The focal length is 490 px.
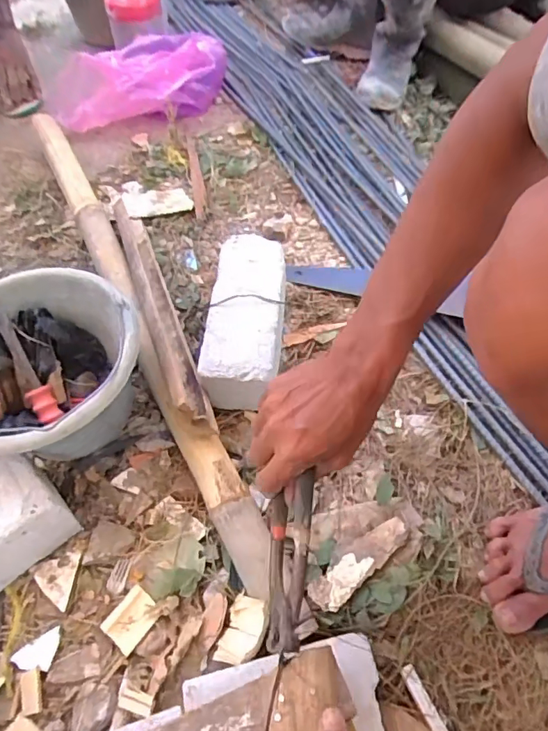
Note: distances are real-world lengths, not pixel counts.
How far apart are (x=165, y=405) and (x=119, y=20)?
3.636ft

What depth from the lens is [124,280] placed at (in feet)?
2.58

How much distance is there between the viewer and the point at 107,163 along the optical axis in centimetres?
106.4

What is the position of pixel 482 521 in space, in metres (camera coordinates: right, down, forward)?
(0.256, 0.191, 0.598)

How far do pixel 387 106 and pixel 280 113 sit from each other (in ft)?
0.82

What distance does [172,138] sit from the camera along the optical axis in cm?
104.6

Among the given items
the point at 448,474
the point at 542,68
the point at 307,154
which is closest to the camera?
the point at 542,68

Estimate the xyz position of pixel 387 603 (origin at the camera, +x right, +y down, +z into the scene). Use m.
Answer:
(0.129, 0.271, 0.556)

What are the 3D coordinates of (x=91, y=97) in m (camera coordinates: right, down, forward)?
(-0.403, -0.592, 1.079)

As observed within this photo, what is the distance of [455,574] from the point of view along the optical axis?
1.844 feet

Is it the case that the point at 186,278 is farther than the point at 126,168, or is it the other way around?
the point at 126,168

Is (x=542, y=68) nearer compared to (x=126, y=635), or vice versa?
(x=542, y=68)

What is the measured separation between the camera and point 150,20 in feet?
4.24

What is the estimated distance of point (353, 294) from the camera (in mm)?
802

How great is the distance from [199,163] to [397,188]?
0.41 m

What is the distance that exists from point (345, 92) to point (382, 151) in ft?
0.85

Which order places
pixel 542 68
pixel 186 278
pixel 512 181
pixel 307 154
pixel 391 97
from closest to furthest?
pixel 542 68 → pixel 512 181 → pixel 186 278 → pixel 307 154 → pixel 391 97

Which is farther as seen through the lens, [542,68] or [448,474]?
[448,474]

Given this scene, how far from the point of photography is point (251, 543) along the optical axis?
56.5 cm

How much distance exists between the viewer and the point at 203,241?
90.9 cm

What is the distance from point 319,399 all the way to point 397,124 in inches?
36.77

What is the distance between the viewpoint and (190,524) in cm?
63.1

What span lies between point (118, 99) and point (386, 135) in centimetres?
58.7
